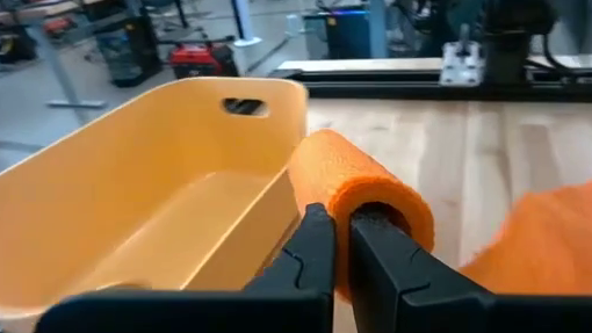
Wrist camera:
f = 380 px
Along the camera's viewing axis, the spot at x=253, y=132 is 1.3 ft out.
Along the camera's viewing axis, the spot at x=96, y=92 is 11.3 ft out.
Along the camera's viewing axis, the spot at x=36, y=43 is 10.2 ft out.
